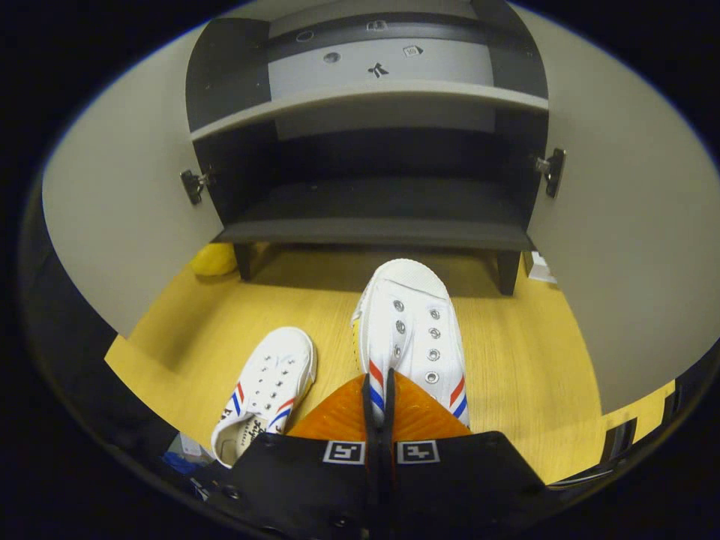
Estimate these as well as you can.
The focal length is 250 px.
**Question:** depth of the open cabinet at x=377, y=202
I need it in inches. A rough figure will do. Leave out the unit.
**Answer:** 14

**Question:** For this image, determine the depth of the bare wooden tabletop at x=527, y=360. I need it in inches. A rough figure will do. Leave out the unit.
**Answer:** 9

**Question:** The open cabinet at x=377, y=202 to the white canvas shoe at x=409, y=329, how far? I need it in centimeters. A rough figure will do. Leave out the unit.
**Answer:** 26

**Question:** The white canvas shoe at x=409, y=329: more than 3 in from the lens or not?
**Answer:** yes

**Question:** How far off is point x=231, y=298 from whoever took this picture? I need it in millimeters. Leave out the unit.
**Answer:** 382

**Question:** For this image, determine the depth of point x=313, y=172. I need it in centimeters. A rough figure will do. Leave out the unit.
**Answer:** 53

